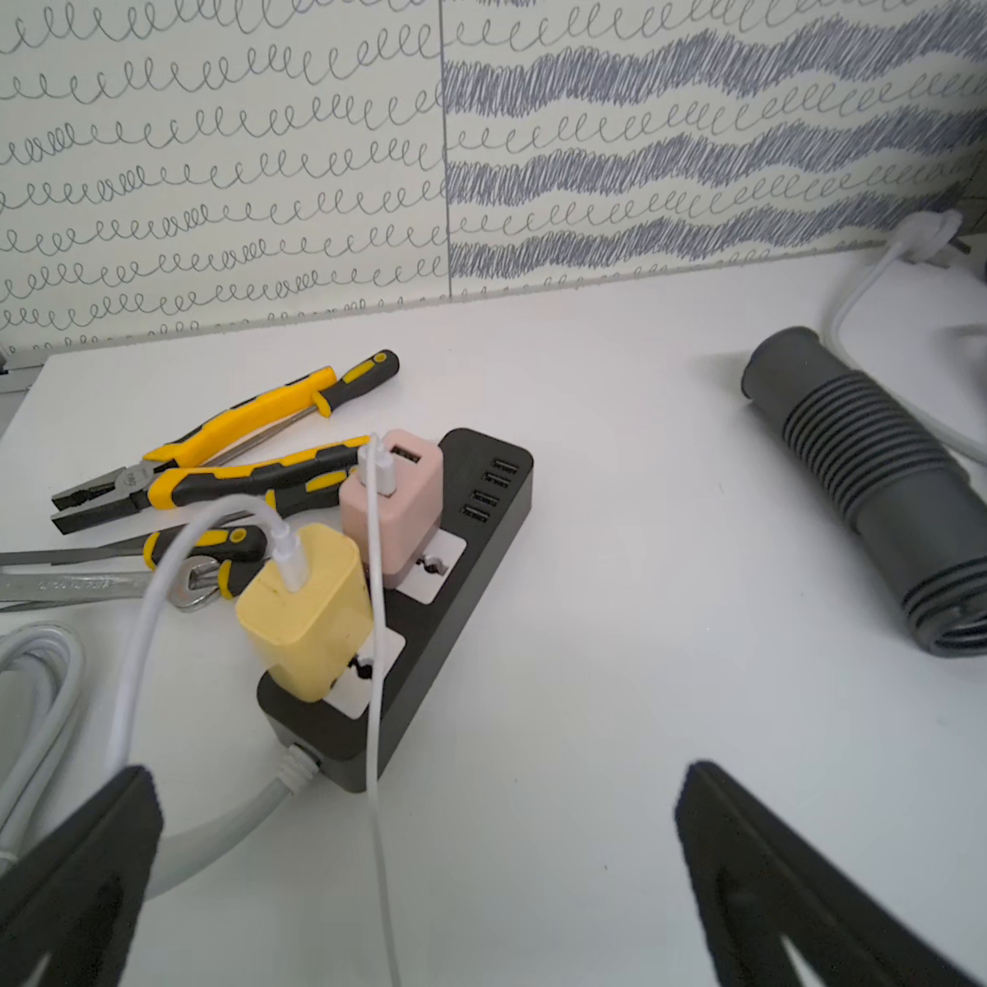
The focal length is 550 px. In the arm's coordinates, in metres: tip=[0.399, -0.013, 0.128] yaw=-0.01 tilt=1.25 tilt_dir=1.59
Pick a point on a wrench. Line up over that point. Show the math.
Wrench: at (51, 590)
Going straight down, the gripper lands at: (451, 915)
Offset right in the image ≈ -0.184 m
Offset up in the image ≈ 0.118 m
Image right, in the arm's axes = (cos(yaw), sin(yaw)) = (cos(-0.01), sin(-0.01)) = (1.000, -0.010)
Image up, in the arm's axes = (-sin(yaw), cos(yaw)) = (0.010, 1.000)
Move = offset right × image right + offset up × image up = -0.184 × (1.000, -0.010) + 0.118 × (0.010, 1.000) = (-0.183, 0.120) m
New position = tip + move = (0.399, -0.013) + (-0.183, 0.120) = (0.216, 0.107) m
Length of the move = √((-0.183)² + 0.120²) = 0.219 m
Lined up already (within 0.02 m)? 0.219 ≥ 0.02, so no
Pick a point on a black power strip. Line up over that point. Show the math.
Black power strip: at (404, 607)
Going straight down, the gripper lands at: (451, 915)
Offset right in the image ≈ -0.013 m
Offset up in the image ≈ 0.085 m
Image right, in the arm's axes = (cos(yaw), sin(yaw)) = (cos(-0.01), sin(-0.01)) = (1.000, -0.010)
Image up, in the arm's axes = (-sin(yaw), cos(yaw)) = (0.010, 1.000)
Move = offset right × image right + offset up × image up = -0.013 × (1.000, -0.010) + 0.085 × (0.010, 1.000) = (-0.012, 0.085) m
New position = tip + move = (0.399, -0.013) + (-0.012, 0.085) = (0.387, 0.072) m
Length of the move = √((-0.012)² + 0.085²) = 0.086 m
Lined up already (within 0.02 m)? 0.086 ≥ 0.02, so no
